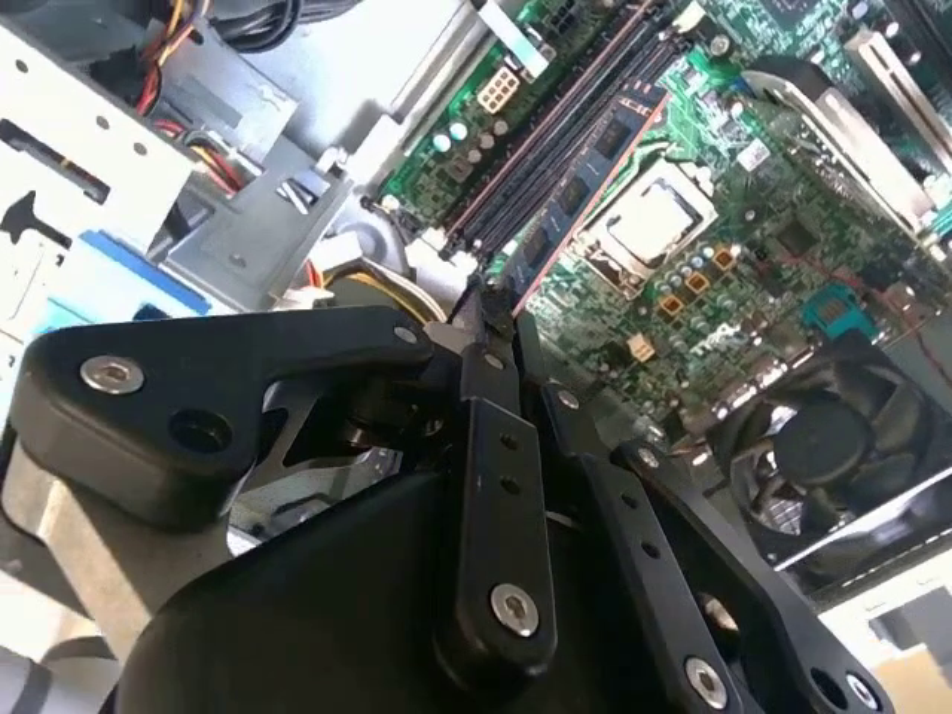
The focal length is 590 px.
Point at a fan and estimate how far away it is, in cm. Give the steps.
Position in the image: (833, 448)
Edge pixels: (738, 505), (915, 387)
Apparent size = √((915 − 738)² + (505 − 387)²) = 213 px
True size ≈ 9.1 cm
Distance from the camera = focal length × true size ÷ apparent size = 590 × 9.1 ÷ 213 = 25.2 cm
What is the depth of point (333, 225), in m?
0.329
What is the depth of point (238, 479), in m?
0.068
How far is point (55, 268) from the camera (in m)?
0.174
